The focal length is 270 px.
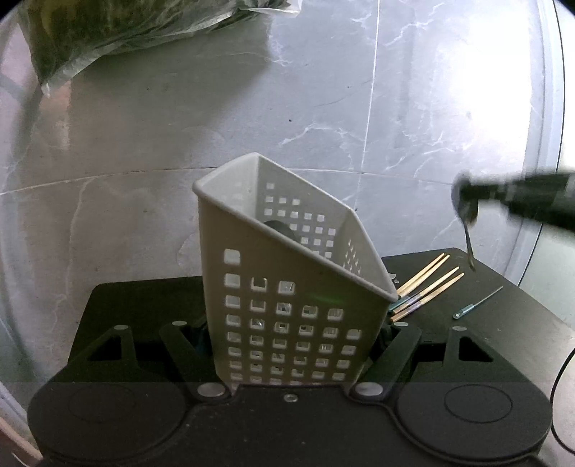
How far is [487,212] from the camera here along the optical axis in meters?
0.476

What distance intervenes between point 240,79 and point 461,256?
58.9 cm

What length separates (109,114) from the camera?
215 mm

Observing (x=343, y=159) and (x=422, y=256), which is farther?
(x=422, y=256)

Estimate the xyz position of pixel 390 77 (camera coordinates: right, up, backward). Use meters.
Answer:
(0.162, 0.248, -0.303)

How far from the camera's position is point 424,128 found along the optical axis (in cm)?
35.5

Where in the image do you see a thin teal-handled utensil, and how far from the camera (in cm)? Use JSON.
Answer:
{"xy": [471, 306], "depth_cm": 35.8}

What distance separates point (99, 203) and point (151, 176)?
0.072 m

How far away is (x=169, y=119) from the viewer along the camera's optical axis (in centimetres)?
24.5

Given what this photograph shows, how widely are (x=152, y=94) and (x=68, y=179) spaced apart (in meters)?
0.137

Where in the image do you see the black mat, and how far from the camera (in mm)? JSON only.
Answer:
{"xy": [143, 298], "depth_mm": 296}

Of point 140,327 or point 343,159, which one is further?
point 343,159

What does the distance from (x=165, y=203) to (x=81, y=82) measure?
18.0 centimetres

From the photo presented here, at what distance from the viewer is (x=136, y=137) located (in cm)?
23.9

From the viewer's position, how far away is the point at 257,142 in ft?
0.961

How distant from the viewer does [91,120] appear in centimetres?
20.9

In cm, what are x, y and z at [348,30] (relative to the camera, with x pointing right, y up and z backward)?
(9.1, 28.7, -25.6)

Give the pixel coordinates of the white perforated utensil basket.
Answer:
[287, 287]

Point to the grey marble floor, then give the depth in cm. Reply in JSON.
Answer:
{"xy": [359, 107], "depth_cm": 31.3}

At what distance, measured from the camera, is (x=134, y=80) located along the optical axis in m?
0.210

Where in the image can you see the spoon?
(469, 247)

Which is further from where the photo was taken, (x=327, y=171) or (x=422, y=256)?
(x=422, y=256)
